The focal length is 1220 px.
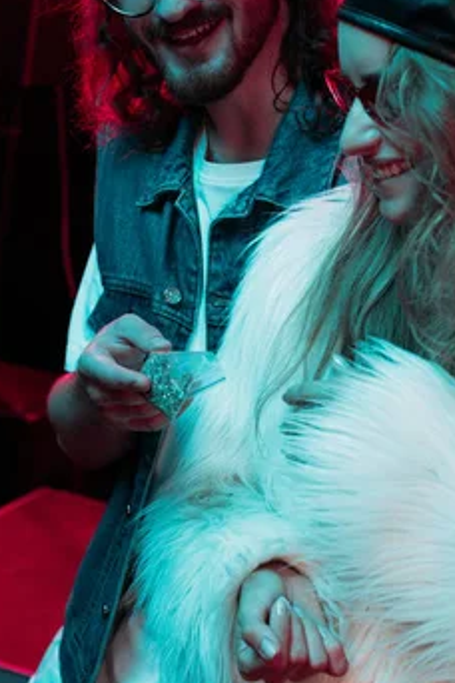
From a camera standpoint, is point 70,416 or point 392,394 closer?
point 392,394

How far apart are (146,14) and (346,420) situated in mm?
633

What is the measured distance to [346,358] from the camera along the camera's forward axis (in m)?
1.18

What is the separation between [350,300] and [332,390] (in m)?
0.11

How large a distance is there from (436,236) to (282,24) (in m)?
0.60

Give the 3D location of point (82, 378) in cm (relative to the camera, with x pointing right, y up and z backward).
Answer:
(-16, -4, -136)

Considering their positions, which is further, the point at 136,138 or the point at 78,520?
the point at 78,520

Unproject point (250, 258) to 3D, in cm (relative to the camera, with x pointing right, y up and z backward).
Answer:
(3, 9, -137)

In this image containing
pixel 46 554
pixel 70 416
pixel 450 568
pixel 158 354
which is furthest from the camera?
pixel 46 554

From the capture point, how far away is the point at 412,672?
3.53 ft

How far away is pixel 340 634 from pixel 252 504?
0.50 feet

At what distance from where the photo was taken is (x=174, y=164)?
5.23 ft

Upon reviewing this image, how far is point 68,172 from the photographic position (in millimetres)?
3115

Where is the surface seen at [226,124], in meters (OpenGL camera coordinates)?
(0.00, 0.28, -1.56)

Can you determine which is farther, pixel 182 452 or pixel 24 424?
pixel 24 424

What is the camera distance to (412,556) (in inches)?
41.5

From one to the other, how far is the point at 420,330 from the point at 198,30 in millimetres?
533

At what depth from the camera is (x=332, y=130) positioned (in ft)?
5.01

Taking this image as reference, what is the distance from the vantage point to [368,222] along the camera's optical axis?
1208mm

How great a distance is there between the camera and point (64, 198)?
311cm

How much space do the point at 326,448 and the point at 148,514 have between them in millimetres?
292

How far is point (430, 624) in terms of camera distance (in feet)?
3.45

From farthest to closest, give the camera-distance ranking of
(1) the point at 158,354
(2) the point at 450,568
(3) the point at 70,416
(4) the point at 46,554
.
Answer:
(4) the point at 46,554 → (3) the point at 70,416 → (1) the point at 158,354 → (2) the point at 450,568
